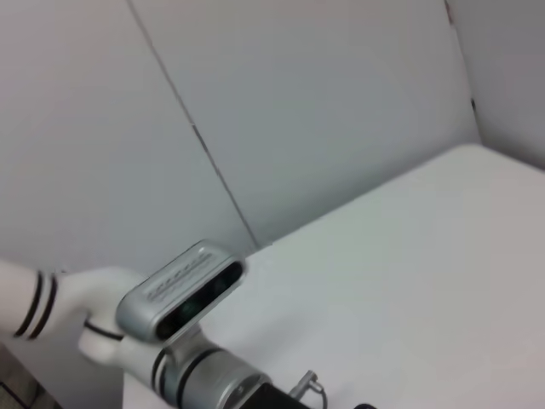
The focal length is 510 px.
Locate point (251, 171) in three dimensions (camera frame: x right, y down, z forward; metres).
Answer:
(-0.039, -0.050, 0.766)

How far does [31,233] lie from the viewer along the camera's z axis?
715 mm

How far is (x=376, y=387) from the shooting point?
1.553ft

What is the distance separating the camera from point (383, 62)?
29.42 inches

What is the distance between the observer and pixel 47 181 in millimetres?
699

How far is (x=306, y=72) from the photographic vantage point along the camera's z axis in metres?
0.729

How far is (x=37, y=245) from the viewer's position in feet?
2.372

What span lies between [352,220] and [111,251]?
35.2 centimetres

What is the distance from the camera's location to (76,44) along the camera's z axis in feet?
2.140

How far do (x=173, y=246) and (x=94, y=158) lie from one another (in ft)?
0.557

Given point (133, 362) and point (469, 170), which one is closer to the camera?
point (133, 362)

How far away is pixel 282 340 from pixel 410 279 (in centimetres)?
15.8

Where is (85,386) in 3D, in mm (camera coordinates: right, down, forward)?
(-303, 285, 819)

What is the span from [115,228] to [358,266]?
35.2 cm

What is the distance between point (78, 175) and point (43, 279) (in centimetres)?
29.5

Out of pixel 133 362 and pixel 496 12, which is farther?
pixel 496 12

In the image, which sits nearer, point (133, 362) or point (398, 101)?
point (133, 362)

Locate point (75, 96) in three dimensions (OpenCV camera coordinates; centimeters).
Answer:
(-26.2, -14.1, 67.3)

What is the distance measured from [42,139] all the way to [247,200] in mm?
291

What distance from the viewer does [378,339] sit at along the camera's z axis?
1.708 feet

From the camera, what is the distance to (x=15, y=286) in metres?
0.423
